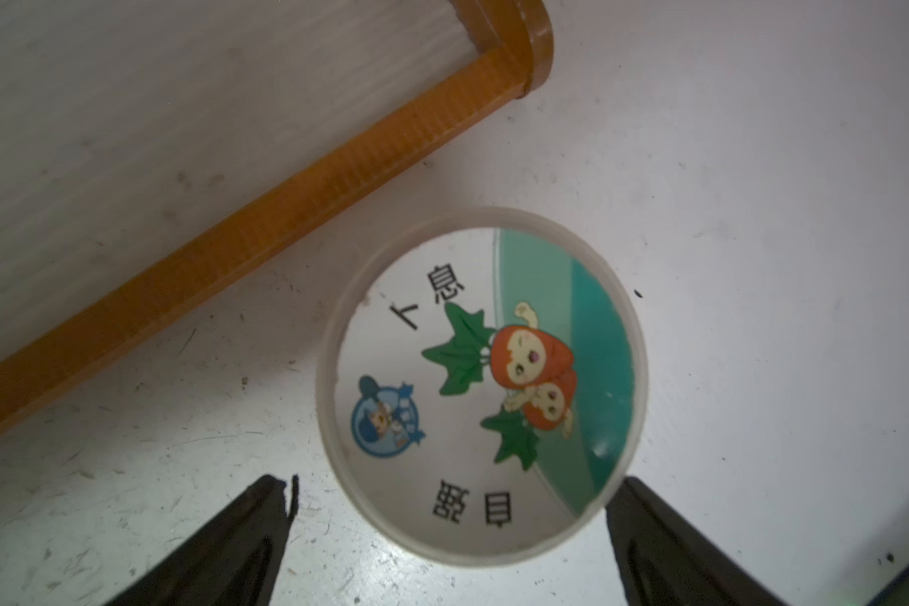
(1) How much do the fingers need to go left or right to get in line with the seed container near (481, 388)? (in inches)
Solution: right: 0.3 inches
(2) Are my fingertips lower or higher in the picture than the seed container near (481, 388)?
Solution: lower
